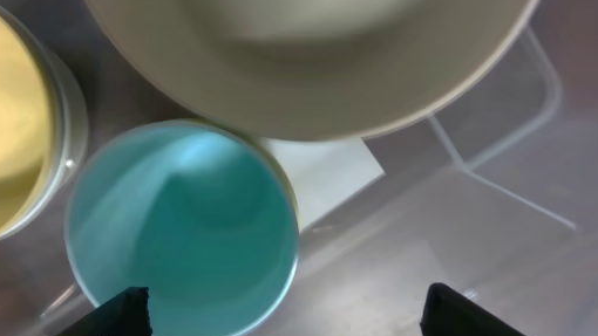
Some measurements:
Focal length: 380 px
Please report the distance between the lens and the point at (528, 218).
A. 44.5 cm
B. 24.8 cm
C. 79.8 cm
B
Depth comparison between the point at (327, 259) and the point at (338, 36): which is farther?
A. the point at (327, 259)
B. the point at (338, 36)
A
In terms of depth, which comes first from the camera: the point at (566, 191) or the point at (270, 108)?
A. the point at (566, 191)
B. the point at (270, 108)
B
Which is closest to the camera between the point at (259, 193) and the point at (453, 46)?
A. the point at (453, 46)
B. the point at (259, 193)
A
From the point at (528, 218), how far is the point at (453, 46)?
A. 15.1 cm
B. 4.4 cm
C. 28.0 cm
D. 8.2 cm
A
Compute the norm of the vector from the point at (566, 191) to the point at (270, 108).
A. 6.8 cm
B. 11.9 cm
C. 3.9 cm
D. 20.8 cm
D
